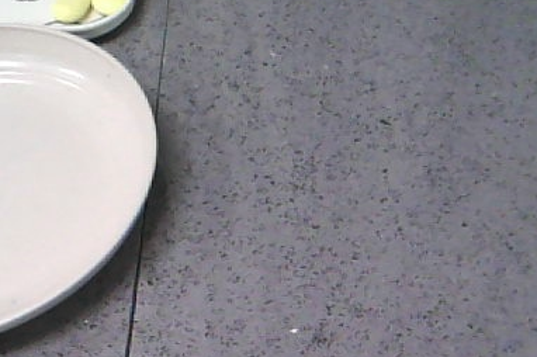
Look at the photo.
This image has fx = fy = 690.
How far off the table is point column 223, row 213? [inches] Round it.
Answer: ~0 inches
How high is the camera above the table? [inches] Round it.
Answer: ~10 inches
